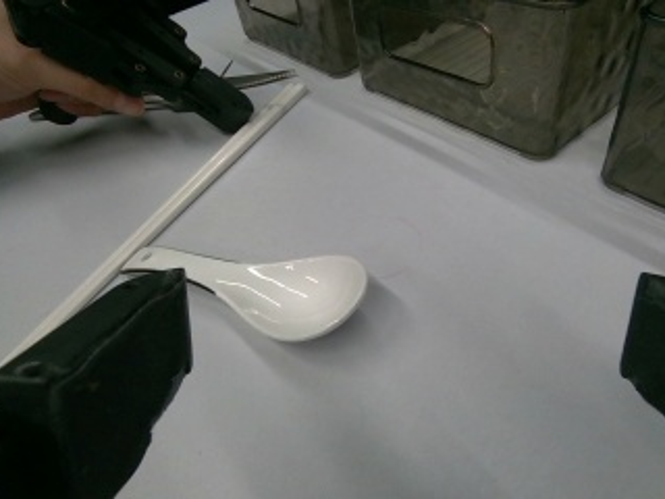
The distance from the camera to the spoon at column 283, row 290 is 187 millimetres.
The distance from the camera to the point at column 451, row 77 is 242 millimetres.
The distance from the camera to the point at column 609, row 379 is 143 millimetres.
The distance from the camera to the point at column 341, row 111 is 301 millimetres.
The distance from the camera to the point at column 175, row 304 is 79 millimetres.
